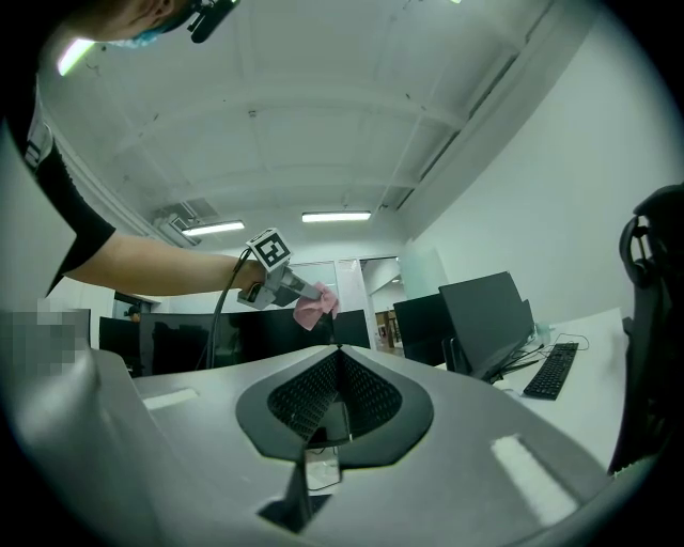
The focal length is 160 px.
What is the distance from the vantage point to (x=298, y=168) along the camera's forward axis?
96.34 inches

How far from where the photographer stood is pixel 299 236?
125.37 inches

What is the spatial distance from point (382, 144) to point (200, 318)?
295.6cm

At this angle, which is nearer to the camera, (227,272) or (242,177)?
(227,272)

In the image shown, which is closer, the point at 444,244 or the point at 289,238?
the point at 444,244

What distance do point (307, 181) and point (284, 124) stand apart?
3.059ft

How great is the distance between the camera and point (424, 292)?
2.46 metres

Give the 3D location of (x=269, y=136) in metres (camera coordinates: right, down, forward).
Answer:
(-1.017, -1.849, 1.783)

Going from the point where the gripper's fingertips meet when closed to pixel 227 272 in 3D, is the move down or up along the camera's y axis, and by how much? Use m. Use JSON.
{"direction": "up", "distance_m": 0.043}

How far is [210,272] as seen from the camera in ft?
0.76

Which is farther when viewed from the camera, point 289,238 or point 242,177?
point 289,238

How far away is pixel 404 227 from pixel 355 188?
148.5cm

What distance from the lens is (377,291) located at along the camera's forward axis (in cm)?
310.6

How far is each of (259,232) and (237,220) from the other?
85.1 centimetres

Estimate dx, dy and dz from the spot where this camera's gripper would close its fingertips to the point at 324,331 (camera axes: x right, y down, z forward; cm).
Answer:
(-3.6, 10.0, 26.1)

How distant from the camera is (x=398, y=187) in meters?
3.12

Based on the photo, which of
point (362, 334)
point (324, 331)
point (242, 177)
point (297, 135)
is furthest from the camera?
point (242, 177)

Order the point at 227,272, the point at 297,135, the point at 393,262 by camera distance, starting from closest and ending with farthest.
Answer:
the point at 227,272 < the point at 297,135 < the point at 393,262

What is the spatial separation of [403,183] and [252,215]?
317.7 centimetres

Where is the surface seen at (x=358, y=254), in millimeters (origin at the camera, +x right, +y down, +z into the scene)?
(330, -260, 3237)

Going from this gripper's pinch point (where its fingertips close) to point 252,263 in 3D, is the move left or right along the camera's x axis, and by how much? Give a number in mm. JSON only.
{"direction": "left", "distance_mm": 170}

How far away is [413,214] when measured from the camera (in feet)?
10.62

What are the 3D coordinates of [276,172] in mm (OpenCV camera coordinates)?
(-1103, -1593, 2364)

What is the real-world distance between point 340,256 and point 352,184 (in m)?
1.37

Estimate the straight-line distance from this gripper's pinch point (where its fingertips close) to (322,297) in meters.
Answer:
0.27

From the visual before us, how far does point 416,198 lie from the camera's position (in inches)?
120.64

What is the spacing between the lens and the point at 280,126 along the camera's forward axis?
5.539ft
